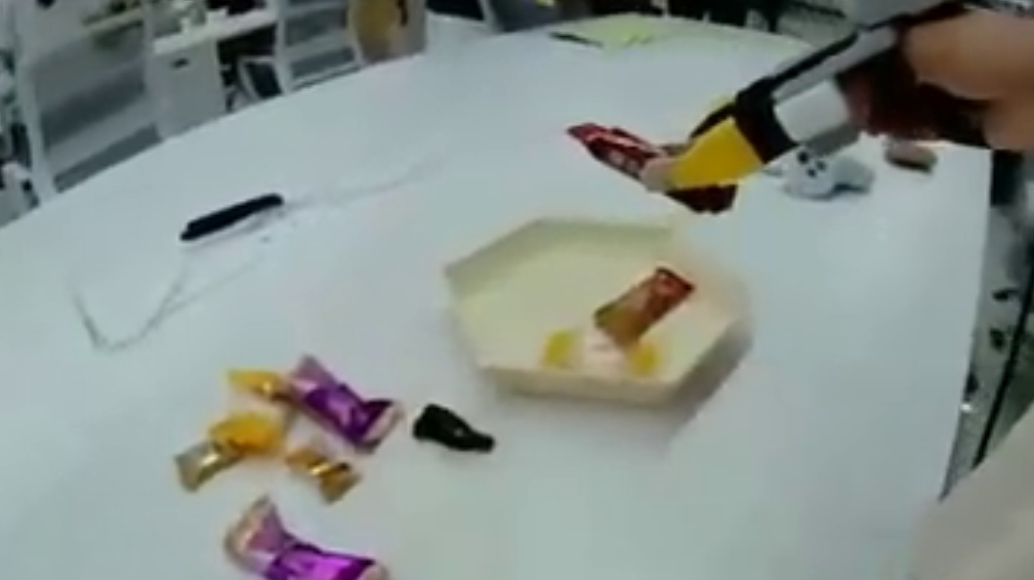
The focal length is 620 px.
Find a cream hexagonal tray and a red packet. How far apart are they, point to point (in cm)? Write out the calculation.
Cream hexagonal tray: pixel (534, 285), depth: about 47.3 cm
Red packet: pixel (619, 147), depth: about 32.1 cm
Difference across the image: about 8.2 cm
Depth difference = 47.3 - 32.1 = 15.2 cm
Distance = sqrt(difference across the image^2 + depth difference^2) = sqrt(8.2^2 + 15.2^2) = 17.3 cm
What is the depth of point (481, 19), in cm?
142.4
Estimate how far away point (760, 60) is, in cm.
128.5
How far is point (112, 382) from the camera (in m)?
0.37
